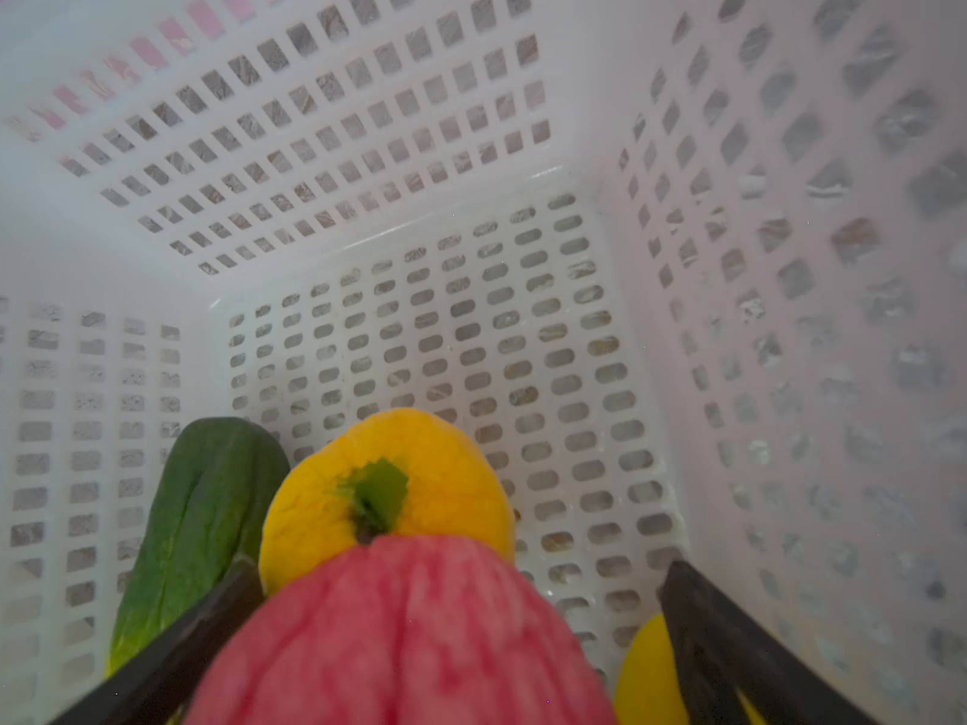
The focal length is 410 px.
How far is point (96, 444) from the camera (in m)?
0.152
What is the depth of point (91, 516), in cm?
14.7
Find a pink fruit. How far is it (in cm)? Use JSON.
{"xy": [357, 643], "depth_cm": 6.4}
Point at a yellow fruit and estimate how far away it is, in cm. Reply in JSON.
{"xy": [454, 499], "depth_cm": 9.6}
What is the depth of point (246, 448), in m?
0.146
